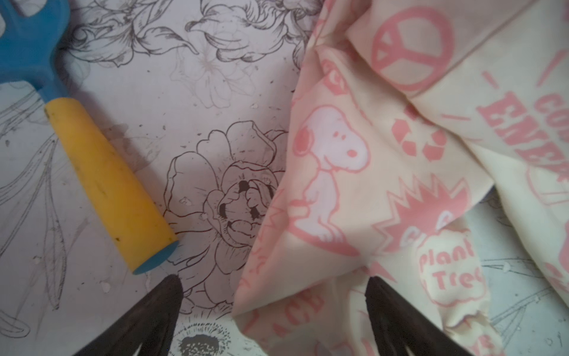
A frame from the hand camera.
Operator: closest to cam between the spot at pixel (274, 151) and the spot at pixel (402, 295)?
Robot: the spot at pixel (402, 295)
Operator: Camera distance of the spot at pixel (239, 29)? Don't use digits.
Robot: thirteen centimetres
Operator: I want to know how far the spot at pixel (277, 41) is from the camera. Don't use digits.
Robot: thirteen centimetres
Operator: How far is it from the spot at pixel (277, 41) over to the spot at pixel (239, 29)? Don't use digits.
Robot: three centimetres
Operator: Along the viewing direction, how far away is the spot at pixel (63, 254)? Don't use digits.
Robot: twelve centimetres
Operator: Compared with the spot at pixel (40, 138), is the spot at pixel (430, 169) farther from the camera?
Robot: no
